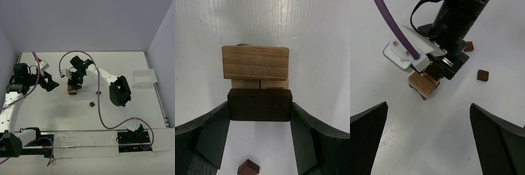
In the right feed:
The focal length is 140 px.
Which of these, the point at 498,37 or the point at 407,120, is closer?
the point at 407,120

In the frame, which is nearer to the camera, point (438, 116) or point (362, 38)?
point (438, 116)

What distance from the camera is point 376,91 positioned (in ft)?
1.230

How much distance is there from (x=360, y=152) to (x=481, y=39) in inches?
18.95

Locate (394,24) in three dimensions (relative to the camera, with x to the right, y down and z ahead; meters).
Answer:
(-0.042, -0.062, 0.139)

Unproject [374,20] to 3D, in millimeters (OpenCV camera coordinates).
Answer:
(-198, -212, 441)

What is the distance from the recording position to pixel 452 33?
0.213 m

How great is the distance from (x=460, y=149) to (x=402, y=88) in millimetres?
219

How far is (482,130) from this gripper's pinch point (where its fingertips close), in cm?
6.1

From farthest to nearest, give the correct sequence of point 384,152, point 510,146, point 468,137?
point 468,137
point 384,152
point 510,146

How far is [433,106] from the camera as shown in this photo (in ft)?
1.269

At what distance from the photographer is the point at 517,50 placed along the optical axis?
1.617 ft

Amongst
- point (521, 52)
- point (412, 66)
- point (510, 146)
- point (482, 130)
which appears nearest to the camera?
point (510, 146)

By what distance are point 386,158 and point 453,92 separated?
24.3cm

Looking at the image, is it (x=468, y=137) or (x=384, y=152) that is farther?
(x=468, y=137)

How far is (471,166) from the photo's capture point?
356 millimetres

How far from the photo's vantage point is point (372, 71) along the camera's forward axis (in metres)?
0.390

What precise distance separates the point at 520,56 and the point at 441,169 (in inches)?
17.02

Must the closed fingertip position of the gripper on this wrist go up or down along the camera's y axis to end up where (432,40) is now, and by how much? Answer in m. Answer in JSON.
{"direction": "up", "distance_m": 0.091}

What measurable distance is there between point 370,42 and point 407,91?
0.187m

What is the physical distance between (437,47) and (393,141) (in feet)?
0.840

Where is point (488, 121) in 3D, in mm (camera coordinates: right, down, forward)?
(35, 23, 97)

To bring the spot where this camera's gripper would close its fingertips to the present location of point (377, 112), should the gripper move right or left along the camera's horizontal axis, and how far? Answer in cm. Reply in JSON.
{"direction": "left", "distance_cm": 4.2}

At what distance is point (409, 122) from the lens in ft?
1.194

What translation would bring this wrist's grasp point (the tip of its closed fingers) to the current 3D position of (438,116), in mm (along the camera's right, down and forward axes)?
(13, 59, 232)

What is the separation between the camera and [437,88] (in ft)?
1.328

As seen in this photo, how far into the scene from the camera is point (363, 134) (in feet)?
0.325
